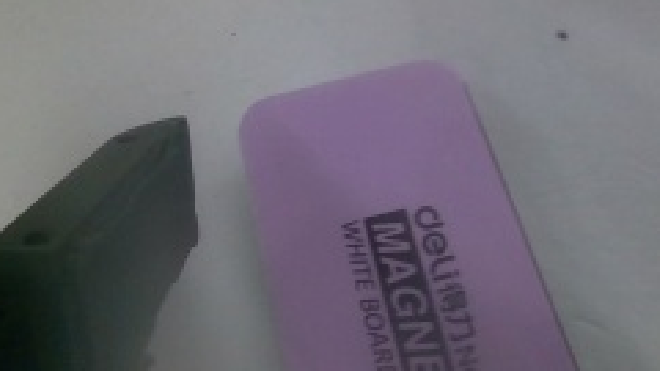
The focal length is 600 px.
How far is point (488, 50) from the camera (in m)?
0.17
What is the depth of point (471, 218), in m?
0.12
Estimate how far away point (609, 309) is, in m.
0.14
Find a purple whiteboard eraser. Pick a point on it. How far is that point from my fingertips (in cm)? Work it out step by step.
Where the fingertips would meet: at (428, 141), depth ≈ 11.2 cm
Purple whiteboard eraser: at (424, 347), depth ≈ 10.6 cm
Ahead = object depth − fingertip depth = 10.6 − 11.2 = -0.6 cm
Right of the fingertips ≈ -0.1 cm
Down from the fingertips ≈ 3.6 cm
Distance = √(ahead² + right² + down²) = √((-0.6)² + (-0.1)² + 3.6²) = 3.7 cm
